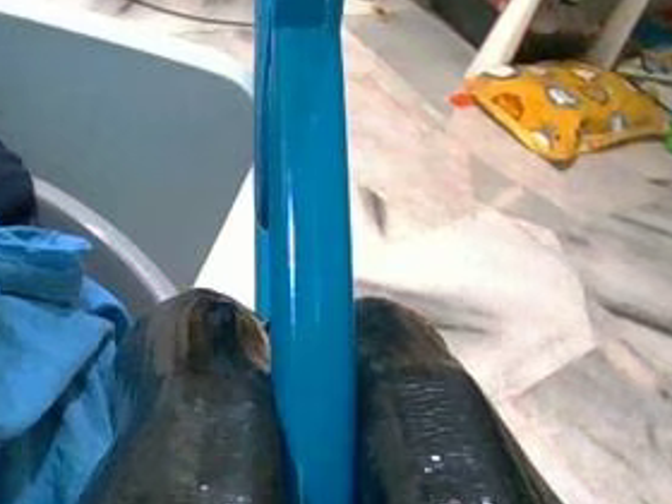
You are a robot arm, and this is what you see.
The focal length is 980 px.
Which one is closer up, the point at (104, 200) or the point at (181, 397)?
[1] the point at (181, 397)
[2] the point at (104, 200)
1
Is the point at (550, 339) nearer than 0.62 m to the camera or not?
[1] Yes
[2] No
2
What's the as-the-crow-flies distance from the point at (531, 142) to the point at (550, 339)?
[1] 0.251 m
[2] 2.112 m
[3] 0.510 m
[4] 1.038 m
3
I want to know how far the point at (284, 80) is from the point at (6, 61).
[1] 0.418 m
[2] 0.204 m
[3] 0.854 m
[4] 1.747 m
1
